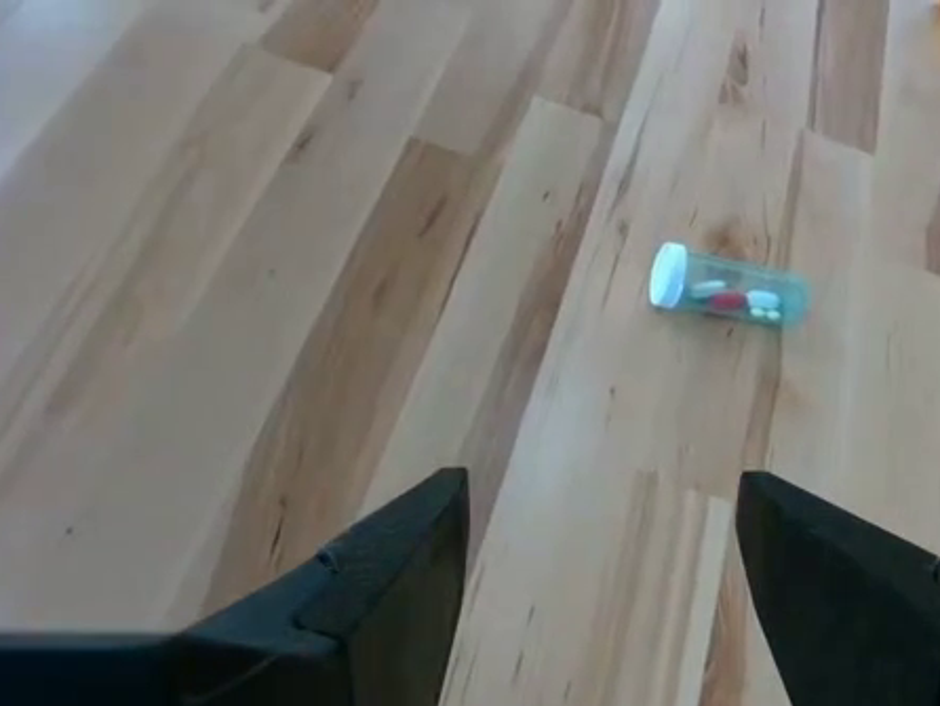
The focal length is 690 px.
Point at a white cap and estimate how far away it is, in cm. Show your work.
Pixel: (669, 262)
Edge pixels: (664, 306), (673, 243)
Size in the image = √((673 - 664)² + (306 - 243)²) = 64 px
Actual size ≈ 2.6 cm
Depth = focal length · actual size / size in the image = 690 · 2.6 / 64 = 28.0 cm
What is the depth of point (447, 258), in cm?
28.4
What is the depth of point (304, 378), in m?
0.253
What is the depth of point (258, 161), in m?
0.286
